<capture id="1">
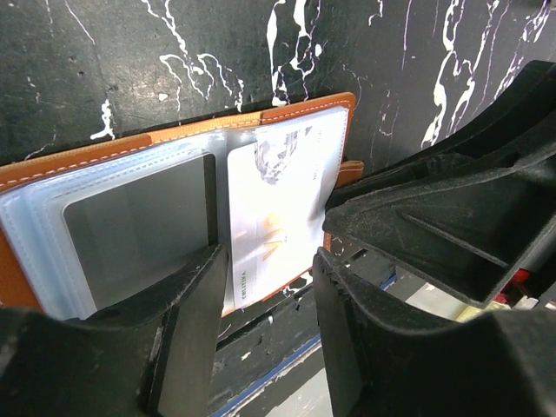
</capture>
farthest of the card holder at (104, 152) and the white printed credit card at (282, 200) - The white printed credit card
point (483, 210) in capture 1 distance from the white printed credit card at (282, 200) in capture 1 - 0.09 m
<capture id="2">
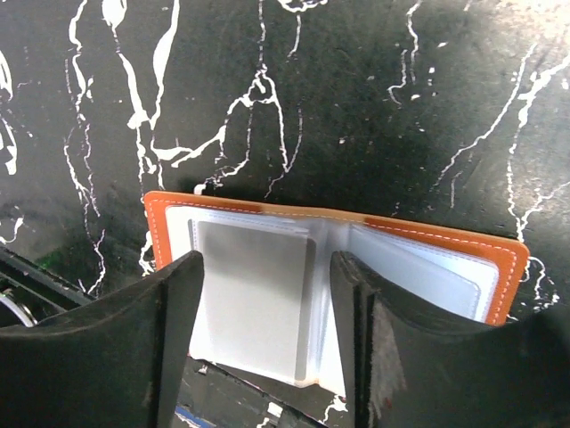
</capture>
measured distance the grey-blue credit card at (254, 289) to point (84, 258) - 0.13 m
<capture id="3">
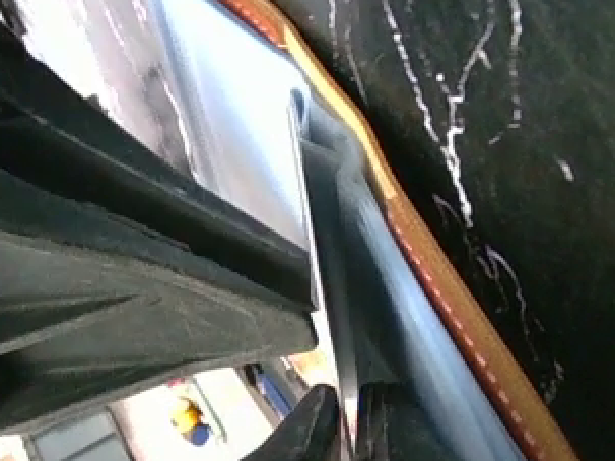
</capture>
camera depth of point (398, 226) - 0.12 m
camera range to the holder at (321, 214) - 0.15 m
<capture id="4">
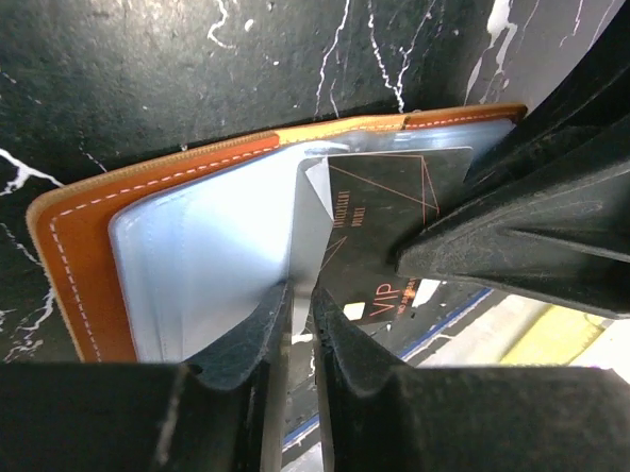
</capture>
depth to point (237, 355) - 0.08 m
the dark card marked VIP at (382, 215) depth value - 0.14 m
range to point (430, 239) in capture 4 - 0.14 m
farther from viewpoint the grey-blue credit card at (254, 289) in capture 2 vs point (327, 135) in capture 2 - The grey-blue credit card at (254, 289) in capture 2
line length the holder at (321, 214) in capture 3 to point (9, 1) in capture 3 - 0.56 m
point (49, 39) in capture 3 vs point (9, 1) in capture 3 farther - Point (9, 1) in capture 3
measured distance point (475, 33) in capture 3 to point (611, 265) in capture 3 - 0.03 m
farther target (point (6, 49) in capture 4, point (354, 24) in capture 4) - Point (354, 24) in capture 4
